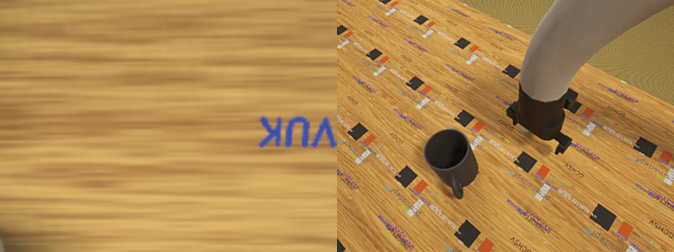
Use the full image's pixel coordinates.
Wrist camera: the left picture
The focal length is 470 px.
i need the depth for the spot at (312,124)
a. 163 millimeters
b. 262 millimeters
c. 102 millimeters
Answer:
c
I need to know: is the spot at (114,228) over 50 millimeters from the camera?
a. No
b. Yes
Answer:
b
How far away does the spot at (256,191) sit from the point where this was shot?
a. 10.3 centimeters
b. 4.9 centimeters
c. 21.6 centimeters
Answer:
a
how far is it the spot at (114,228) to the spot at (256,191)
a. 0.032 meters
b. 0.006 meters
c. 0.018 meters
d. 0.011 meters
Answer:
a
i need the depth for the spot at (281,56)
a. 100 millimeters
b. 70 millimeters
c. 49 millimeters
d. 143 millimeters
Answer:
a
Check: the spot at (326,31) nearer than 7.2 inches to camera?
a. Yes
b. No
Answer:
a
